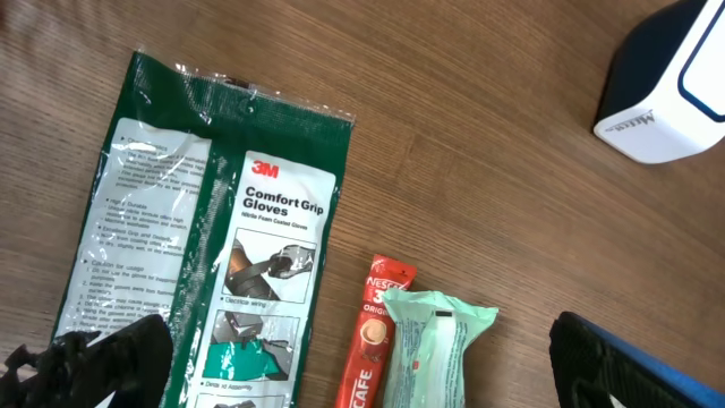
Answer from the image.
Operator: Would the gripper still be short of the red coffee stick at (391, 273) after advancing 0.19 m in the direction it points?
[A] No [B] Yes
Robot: [A]
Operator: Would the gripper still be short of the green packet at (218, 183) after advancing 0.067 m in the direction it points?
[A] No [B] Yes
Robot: [B]
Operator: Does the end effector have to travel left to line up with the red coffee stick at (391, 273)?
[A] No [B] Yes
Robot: [A]
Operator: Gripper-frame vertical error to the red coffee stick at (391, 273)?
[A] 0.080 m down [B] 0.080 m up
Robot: [A]
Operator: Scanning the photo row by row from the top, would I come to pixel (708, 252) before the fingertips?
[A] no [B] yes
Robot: [B]
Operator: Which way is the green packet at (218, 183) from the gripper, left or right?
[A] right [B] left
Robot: [B]
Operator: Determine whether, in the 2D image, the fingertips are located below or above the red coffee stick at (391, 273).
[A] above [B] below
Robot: [B]
